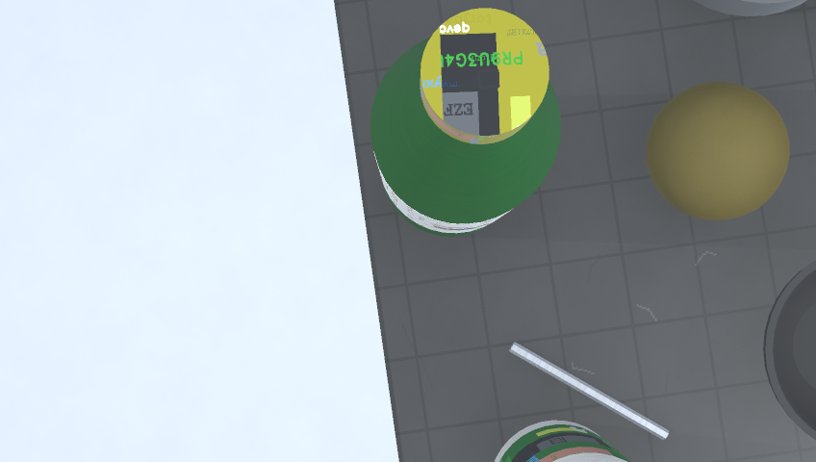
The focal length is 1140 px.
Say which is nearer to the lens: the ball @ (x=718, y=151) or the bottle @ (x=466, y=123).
The bottle
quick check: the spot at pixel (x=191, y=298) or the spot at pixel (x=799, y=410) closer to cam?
The spot at pixel (x=799, y=410)
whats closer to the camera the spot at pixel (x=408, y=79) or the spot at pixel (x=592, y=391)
The spot at pixel (x=408, y=79)
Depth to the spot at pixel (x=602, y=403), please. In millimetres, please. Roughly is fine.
490 mm
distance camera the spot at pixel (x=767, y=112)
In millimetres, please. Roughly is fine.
449 mm
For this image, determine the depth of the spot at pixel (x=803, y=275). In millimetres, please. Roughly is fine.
462 mm
